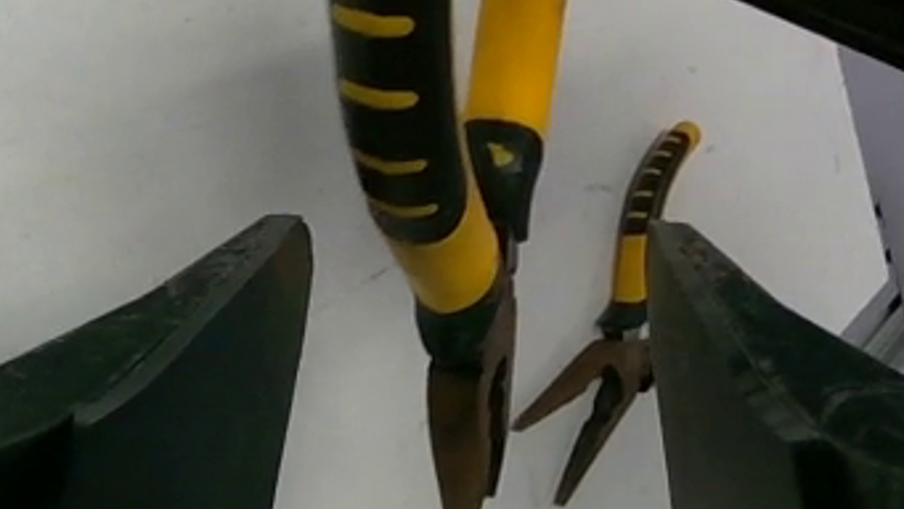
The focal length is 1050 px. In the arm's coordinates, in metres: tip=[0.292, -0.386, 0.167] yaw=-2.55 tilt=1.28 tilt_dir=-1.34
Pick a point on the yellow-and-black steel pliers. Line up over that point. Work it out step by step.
Yellow-and-black steel pliers: at (425, 170)
Where the gripper would land: (472, 243)
Gap right in the picture ≈ -0.025 m
Gap up in the picture ≈ 0.005 m
Picture right, in the arm's axes = (cos(yaw), sin(yaw)) = (cos(-2.55), sin(-2.55)) = (-0.830, -0.558)
Picture up, in the arm's axes = (-sin(yaw), cos(yaw)) = (0.558, -0.830)
Move = gap right · picture right + gap up · picture up = -0.025 · (-0.830, -0.558) + 0.005 · (0.558, -0.830) = (0.024, 0.010) m
Goal = tip + move = (0.292, -0.386) + (0.024, 0.010) = (0.316, -0.376) m
Distance to move = √(0.024² + 0.010²) = 0.026 m
Lined up before moving (within 0.02 m)? 0.026 ≥ 0.02, so no
